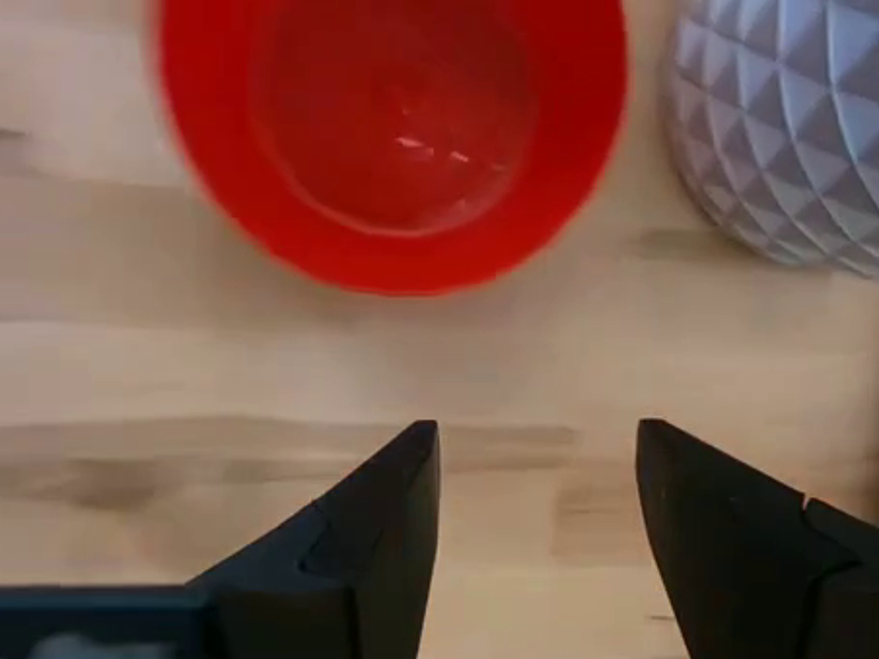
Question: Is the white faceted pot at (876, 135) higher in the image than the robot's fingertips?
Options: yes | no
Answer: yes

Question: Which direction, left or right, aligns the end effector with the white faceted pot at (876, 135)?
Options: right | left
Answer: right

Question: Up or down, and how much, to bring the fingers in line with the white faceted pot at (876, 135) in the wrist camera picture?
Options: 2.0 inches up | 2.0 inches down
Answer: 2.0 inches up

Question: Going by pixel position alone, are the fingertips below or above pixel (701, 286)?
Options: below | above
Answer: below

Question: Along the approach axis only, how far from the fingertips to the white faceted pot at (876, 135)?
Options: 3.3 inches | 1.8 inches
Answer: 1.8 inches

